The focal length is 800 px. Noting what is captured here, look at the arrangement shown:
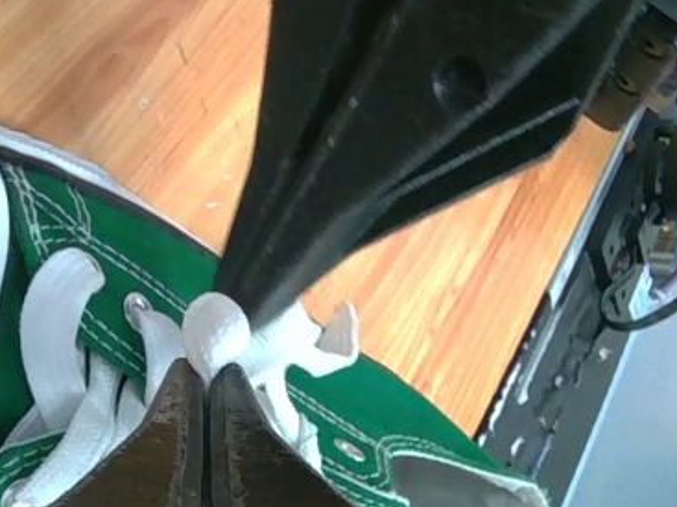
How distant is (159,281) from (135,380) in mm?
27

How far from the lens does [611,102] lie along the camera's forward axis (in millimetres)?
160

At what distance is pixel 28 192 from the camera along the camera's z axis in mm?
158

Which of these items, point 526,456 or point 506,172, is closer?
point 506,172

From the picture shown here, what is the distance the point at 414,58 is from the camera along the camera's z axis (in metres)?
0.118

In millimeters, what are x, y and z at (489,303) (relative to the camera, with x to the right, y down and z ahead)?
(72, 25, 408)

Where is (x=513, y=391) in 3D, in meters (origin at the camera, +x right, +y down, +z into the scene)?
(0.091, 0.074, 0.441)

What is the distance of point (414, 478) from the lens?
248 mm

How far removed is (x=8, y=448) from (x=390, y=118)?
0.093 m

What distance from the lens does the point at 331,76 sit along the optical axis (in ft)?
0.426

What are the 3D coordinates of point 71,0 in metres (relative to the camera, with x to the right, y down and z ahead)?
(-0.069, -0.065, 0.200)

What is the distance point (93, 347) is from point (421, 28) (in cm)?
9.3

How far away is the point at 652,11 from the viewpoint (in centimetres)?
12.8

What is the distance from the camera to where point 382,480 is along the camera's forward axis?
0.229 m

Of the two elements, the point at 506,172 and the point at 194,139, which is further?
the point at 194,139

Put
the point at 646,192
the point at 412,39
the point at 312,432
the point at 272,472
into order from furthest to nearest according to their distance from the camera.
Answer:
the point at 646,192 > the point at 312,432 > the point at 412,39 > the point at 272,472

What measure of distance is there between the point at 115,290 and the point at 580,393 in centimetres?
39.7

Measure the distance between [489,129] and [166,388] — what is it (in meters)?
0.076

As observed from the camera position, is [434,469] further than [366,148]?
Yes

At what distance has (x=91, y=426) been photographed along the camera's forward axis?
0.154m

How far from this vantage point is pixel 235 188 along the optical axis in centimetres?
25.6

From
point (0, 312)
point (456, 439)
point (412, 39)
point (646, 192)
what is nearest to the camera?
point (412, 39)

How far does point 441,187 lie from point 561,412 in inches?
13.76
